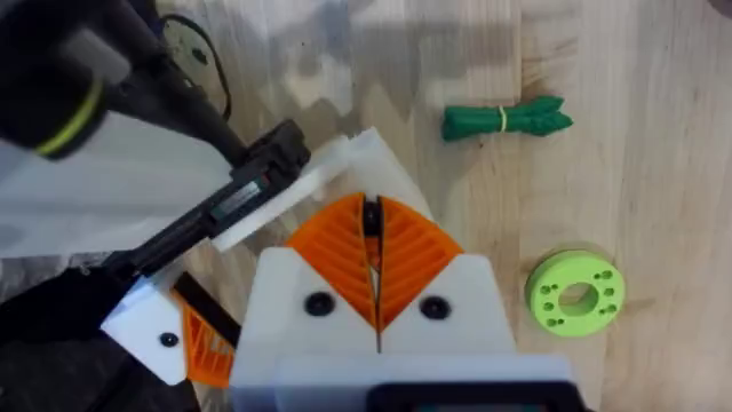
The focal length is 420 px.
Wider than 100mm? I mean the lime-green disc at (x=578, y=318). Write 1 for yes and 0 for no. 0
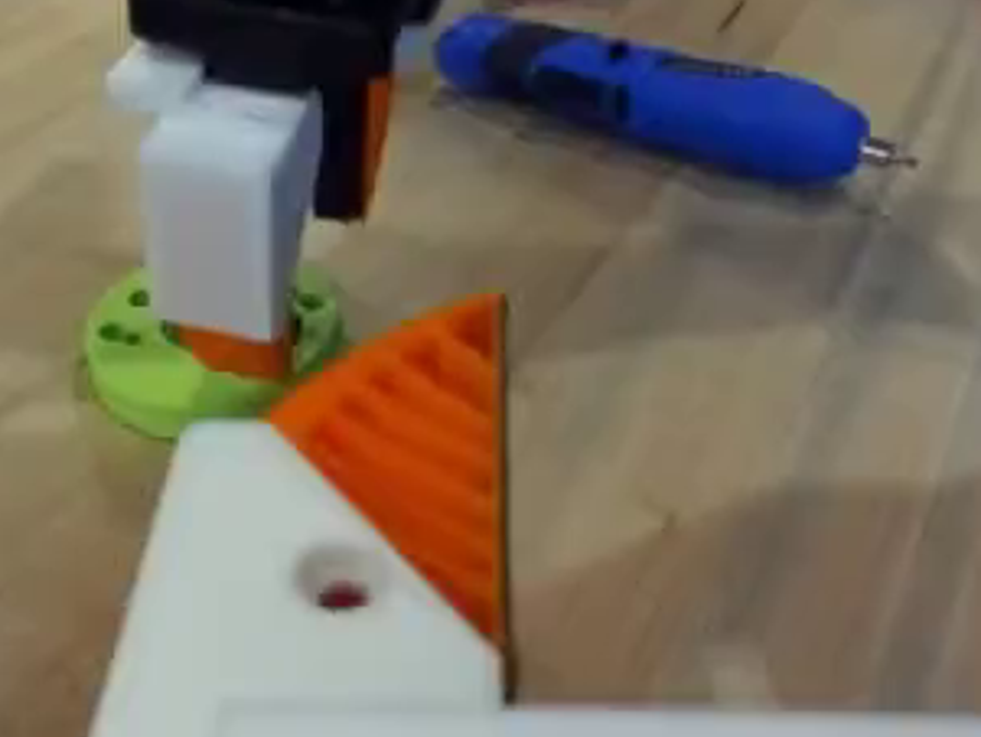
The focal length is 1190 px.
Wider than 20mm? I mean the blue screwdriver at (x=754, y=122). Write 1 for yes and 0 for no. 1
